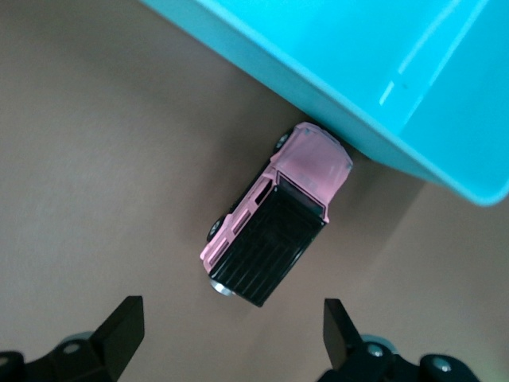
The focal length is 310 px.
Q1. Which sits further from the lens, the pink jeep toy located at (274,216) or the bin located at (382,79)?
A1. bin

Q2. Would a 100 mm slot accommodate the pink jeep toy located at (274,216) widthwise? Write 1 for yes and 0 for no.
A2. 1

